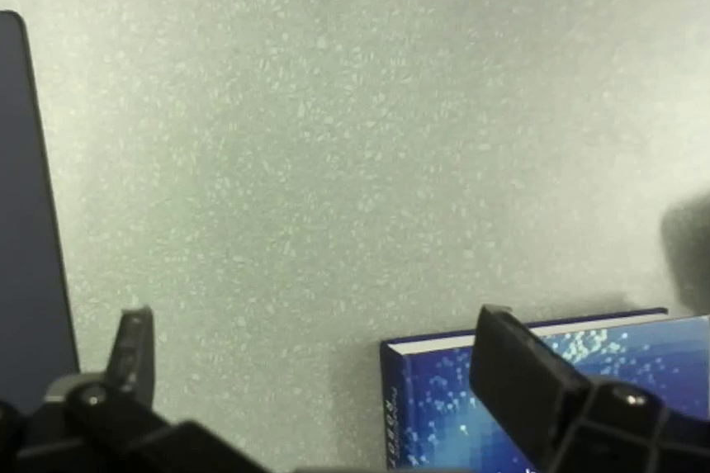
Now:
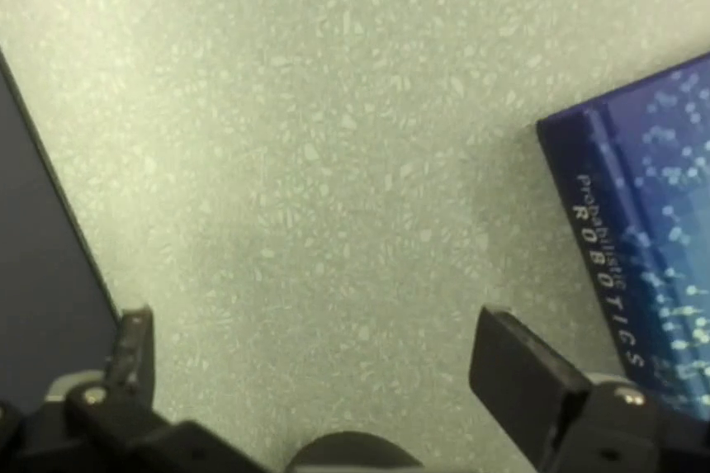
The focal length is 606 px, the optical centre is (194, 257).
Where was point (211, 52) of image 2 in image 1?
[195, 241]
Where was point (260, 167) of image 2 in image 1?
[206, 322]
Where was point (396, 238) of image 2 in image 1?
[278, 388]
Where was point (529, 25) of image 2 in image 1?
[392, 283]
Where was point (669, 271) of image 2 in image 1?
[421, 458]
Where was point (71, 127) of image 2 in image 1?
[87, 261]
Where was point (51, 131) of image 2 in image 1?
[72, 260]
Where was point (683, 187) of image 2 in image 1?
[442, 414]
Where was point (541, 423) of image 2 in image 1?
on the gripper
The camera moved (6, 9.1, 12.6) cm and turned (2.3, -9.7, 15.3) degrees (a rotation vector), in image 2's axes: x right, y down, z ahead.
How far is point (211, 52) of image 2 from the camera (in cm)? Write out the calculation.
Match in image 1: (195, 241)
Lens distortion: small
Without the rotation = (195, 241) rotated by (-2.3, 9.7, -15.3) degrees = (296, 252)
Parallax in y = 252 - 52 = 200 px
Pixels from centre = 252 - 257 = -5 px
Depth = (focal length * move down - pixels from centre * move ahead) / parallax = (606 * 9.1 - (-5) * 12.6) / 200 = (5514.6 - (-63)) / 200 = 5577.6 / 200 = 27.9 cm
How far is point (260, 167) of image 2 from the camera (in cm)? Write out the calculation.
Match in image 1: (206, 322)
Lens distortion: small
Without the rotation = (206, 322) rotated by (-2.3, 9.7, -15.3) degrees = (330, 329)
Parallax in y = 329 - 167 = 162 px
Pixels from centre = 329 - 257 = 72 px
Depth = (focal length * move down - pixels from centre * move ahead) / parallax = (606 * 9.1 - 72 * 12.6) / 162 = (5514.6 - 907.2) / 162 = 4607.4 / 162 = 28.4 cm
